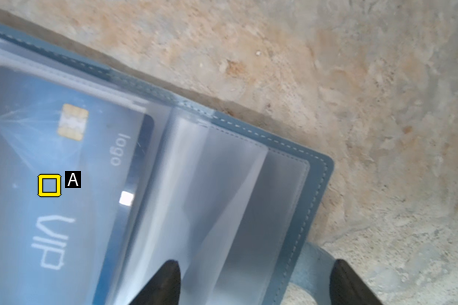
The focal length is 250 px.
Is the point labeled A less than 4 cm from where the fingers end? Nope
